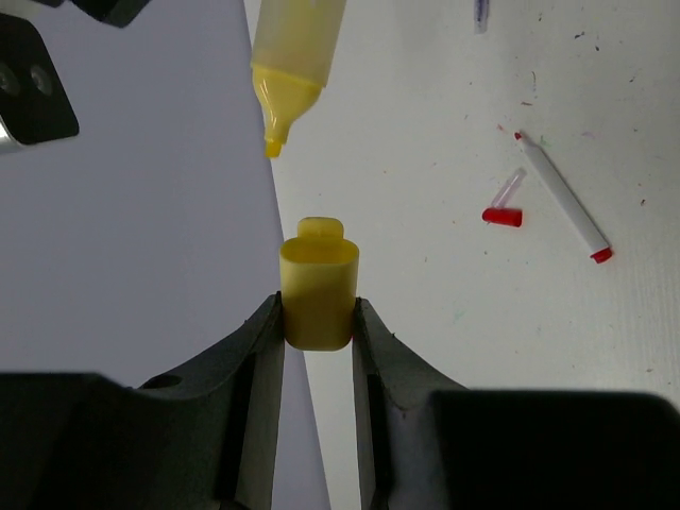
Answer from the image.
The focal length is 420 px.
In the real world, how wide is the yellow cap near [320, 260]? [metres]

0.023

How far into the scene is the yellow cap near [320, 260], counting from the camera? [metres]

0.122

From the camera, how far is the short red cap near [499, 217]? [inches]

13.2

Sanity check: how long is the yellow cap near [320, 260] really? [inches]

1.7

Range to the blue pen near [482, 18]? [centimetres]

32.2

